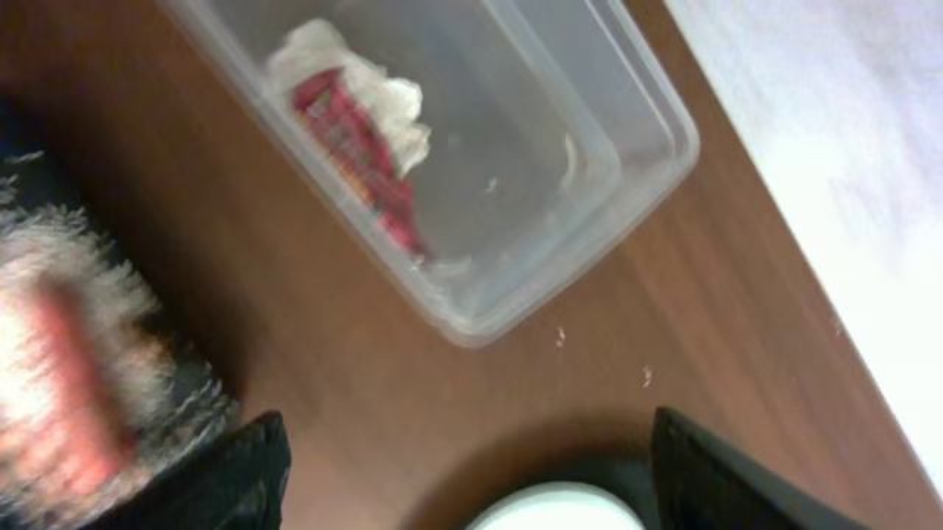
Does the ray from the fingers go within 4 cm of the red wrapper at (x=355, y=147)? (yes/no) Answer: No
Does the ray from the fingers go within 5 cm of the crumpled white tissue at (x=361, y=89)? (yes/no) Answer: No
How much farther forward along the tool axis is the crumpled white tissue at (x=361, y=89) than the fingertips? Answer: 27.4 cm
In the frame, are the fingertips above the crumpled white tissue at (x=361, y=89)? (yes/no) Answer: No
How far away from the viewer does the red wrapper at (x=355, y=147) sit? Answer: 33.2 cm
